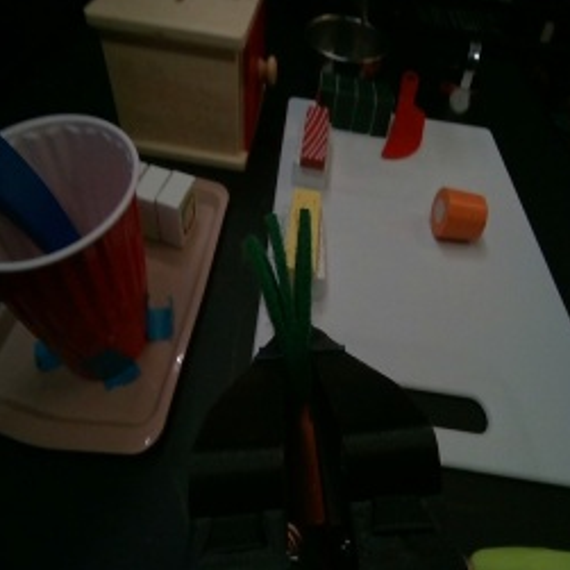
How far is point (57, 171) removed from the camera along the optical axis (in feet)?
0.715

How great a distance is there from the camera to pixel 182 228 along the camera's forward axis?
29.9cm

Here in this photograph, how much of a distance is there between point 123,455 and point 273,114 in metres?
0.329

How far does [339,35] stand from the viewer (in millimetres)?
497

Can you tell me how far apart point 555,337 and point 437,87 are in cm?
31.9

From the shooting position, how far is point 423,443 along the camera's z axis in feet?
0.236

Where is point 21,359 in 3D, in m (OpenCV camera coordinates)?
(-0.185, 0.039, 0.248)

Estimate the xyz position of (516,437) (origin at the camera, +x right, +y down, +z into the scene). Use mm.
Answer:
(164, 81, 248)

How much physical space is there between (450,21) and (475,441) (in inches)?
23.28

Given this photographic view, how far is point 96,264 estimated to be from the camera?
0.581ft

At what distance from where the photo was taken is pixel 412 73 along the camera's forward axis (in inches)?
20.17

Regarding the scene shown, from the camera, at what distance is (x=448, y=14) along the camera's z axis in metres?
0.635

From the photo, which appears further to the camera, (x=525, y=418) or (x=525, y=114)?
(x=525, y=114)

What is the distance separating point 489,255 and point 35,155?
367 millimetres

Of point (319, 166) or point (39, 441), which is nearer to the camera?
point (39, 441)

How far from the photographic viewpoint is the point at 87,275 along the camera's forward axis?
17.7cm

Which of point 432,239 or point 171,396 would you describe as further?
point 432,239
